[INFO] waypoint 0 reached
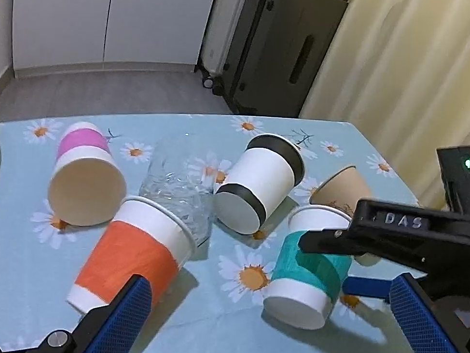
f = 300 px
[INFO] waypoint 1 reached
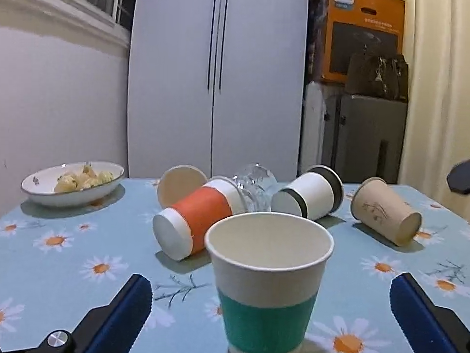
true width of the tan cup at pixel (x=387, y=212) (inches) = 2.3
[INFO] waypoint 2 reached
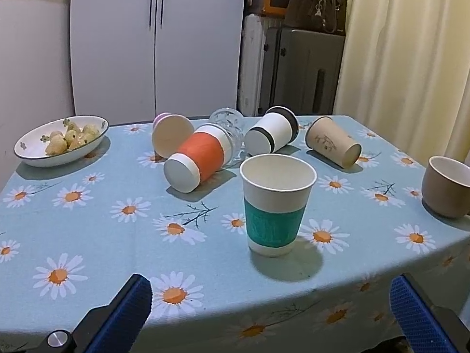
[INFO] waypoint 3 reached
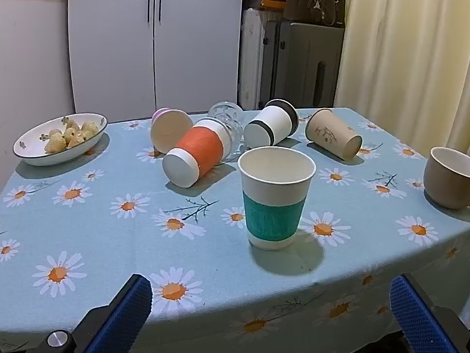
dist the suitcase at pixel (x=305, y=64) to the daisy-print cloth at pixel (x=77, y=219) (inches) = 48.2
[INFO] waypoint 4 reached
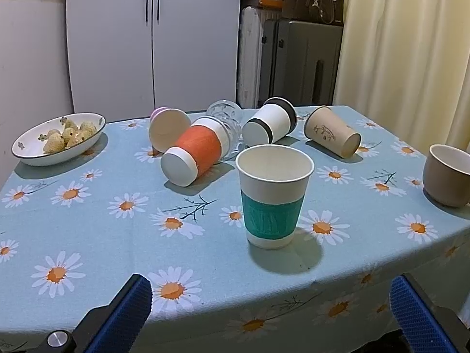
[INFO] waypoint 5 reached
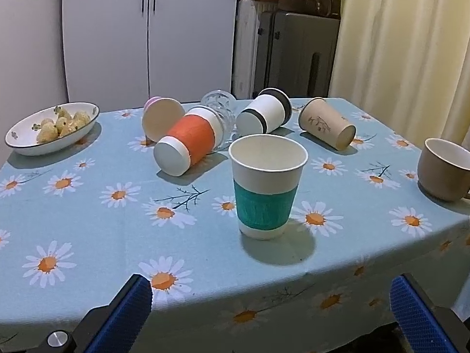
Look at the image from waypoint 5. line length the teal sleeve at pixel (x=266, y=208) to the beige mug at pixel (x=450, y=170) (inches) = 10.8
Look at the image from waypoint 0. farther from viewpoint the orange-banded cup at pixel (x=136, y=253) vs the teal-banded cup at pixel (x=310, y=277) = teal-banded cup
